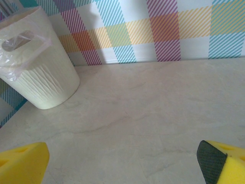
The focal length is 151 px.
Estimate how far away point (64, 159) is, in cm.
40.2
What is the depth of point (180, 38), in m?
0.50
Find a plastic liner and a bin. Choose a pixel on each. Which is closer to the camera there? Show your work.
Plastic liner: at (23, 38), depth ~ 41.3 cm
Bin: at (38, 73), depth ~ 48.5 cm
Compare the depths: 41.3 < 48.5
Closer to the camera: plastic liner
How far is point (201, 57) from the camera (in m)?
0.52
